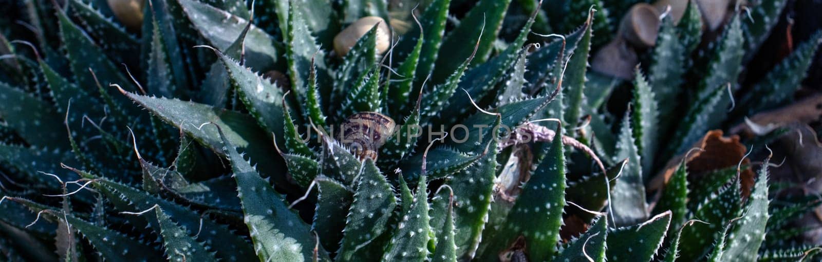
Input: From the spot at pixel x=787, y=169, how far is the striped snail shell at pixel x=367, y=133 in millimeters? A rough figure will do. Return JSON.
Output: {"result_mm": 257}
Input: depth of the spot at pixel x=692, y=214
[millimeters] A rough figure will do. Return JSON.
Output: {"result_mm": 427}
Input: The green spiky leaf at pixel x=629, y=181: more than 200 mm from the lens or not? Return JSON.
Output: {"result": true}
